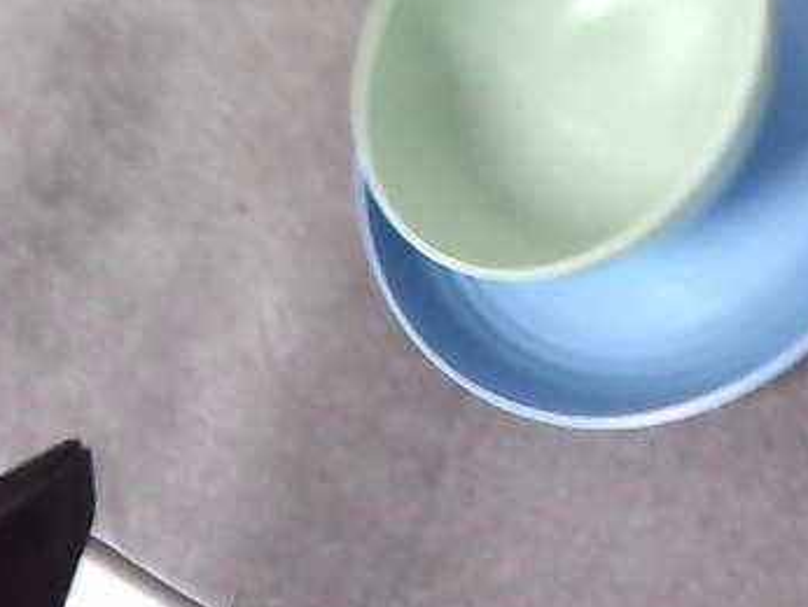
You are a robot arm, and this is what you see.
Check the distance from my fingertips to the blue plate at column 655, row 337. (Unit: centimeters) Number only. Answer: 21.0
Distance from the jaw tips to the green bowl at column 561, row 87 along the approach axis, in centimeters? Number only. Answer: 25.3
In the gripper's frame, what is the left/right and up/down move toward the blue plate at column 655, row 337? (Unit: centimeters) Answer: 5.4 right / 8.0 down
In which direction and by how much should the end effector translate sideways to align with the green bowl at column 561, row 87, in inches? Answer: 1.1 right
